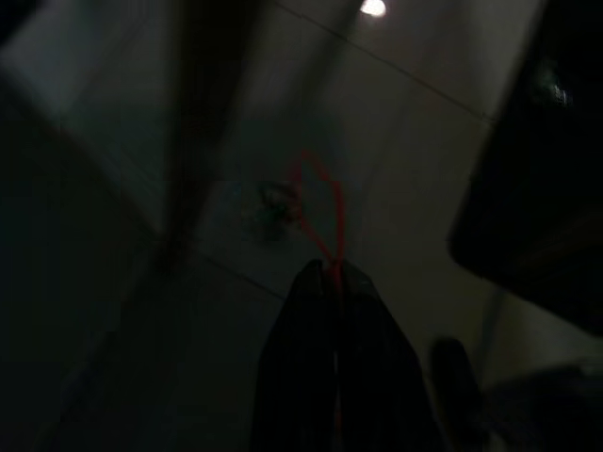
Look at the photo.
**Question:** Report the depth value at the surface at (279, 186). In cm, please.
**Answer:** 71.5 cm

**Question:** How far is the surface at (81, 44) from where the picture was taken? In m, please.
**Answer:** 0.798 m

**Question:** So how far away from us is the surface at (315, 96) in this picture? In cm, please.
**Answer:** 79.4 cm

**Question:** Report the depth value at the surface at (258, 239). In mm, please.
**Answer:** 672 mm

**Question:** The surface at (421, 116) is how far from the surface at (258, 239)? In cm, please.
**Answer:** 45.4 cm

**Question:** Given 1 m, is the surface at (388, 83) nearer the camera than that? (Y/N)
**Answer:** Y

